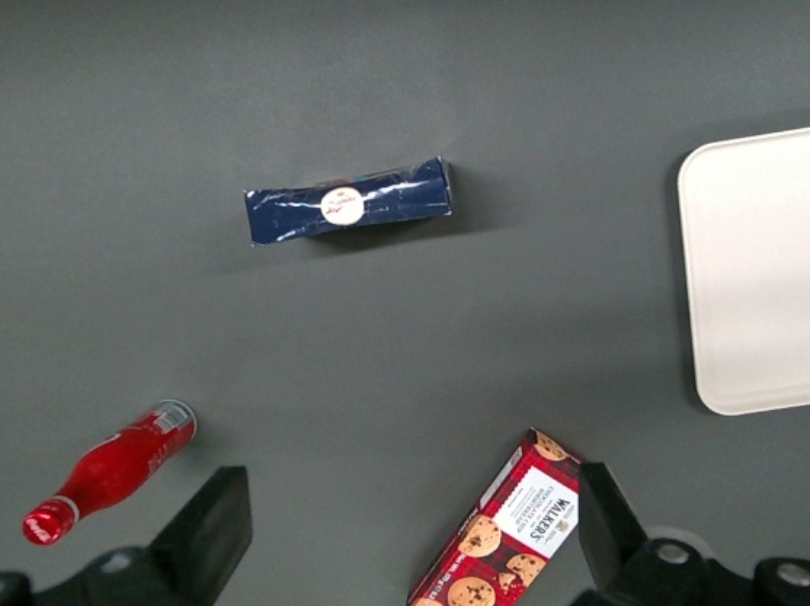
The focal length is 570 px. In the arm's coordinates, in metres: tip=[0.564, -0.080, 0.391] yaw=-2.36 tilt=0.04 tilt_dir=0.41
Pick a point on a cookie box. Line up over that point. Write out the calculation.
Cookie box: at (509, 539)
Going straight down, the gripper lands at: (447, 285)
Gap right in the picture ~ 0.052 m
Gap up in the picture ~ -0.210 m
Picture right, in the arm's axes = (cos(yaw), sin(yaw)) = (cos(-2.36), sin(-2.36)) = (-0.710, -0.704)
Picture up, in the arm's axes = (-sin(yaw), cos(yaw)) = (0.704, -0.710)
Move = gap right * picture right + gap up * picture up = 0.052 * (-0.710, -0.704) + (-0.210) * (0.704, -0.710) = (-0.185, 0.112) m
Target = tip + move = (0.564, -0.080) + (-0.185, 0.112) = (0.379, 0.032) m
Distance to move = sqrt((-0.185)**2 + 0.112**2) = 0.216 m
Lined up before the move (within 0.02 m)? 0.216 >= 0.02, so no
